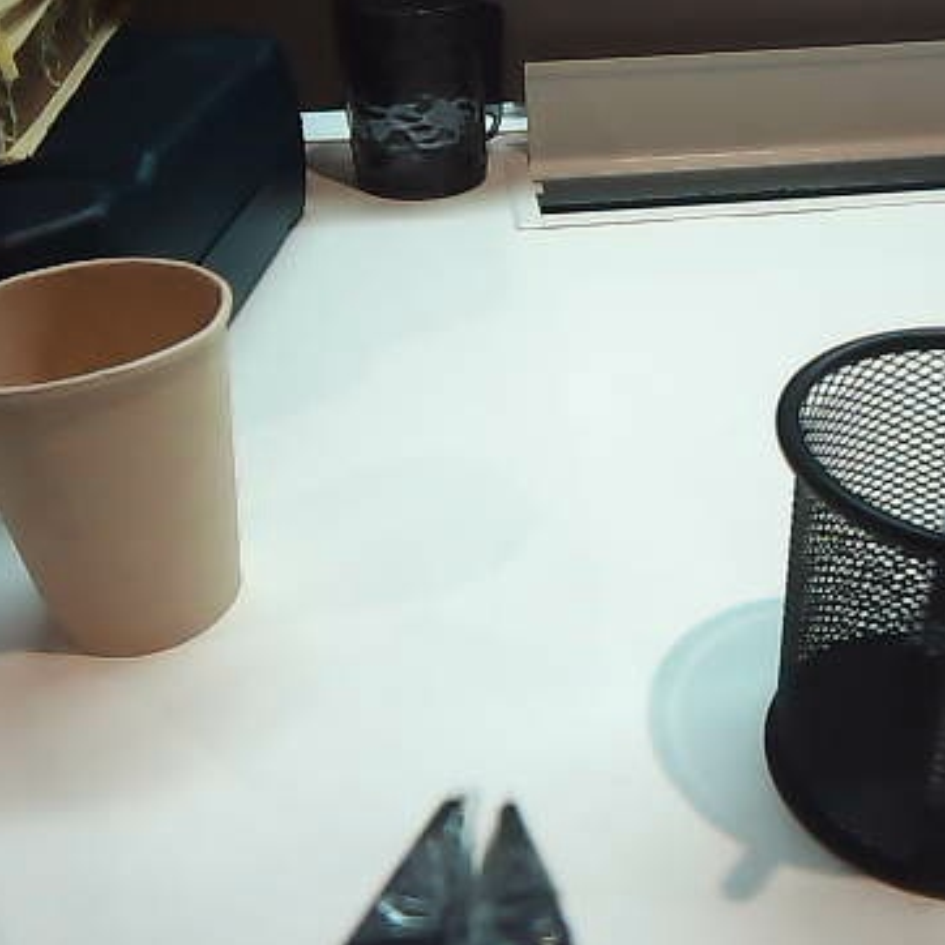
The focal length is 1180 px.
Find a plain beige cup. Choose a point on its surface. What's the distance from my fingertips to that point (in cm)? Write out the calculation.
Where the fingertips would meet: pixel (475, 851), depth ~ 9.5 cm
Plain beige cup: pixel (142, 458), depth ~ 30.1 cm
Ahead = object depth - fingertip depth = 30.1 - 9.5 = 20.6 cm
Right of the fingertips ~ -10.5 cm
Down from the fingertips ~ -1.7 cm
Total distance = sqrt(ahead**2 + right**2 + down**2) = sqrt(20.6**2 + (-10.5)**2 + (-1.7)**2) = 23.2 cm
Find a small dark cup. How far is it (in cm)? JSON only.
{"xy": [416, 40], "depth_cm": 60.5}
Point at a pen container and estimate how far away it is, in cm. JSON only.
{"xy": [943, 737], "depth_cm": 24.6}
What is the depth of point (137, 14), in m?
0.66
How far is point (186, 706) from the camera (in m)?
0.32
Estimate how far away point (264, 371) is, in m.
0.48
